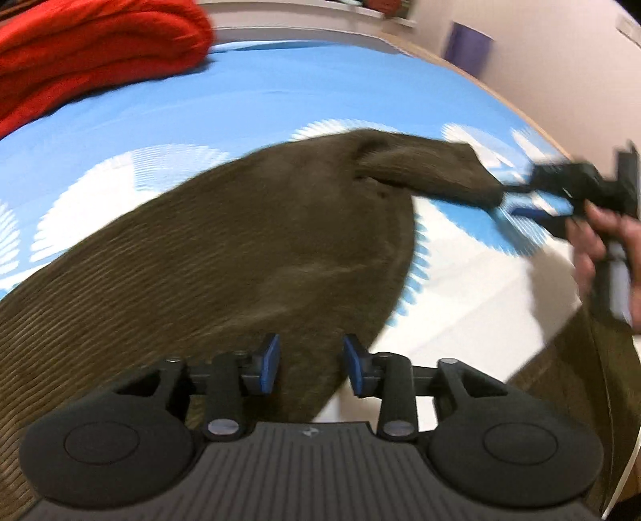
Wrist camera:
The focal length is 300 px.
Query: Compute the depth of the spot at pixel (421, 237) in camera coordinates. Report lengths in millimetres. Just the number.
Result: 297
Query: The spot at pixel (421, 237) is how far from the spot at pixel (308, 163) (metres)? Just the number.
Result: 0.138
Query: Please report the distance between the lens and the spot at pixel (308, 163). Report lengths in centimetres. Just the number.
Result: 28.8
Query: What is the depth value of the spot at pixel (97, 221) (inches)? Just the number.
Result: 9.3
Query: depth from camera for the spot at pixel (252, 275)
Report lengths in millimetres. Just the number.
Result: 220
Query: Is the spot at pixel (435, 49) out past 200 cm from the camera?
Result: No.
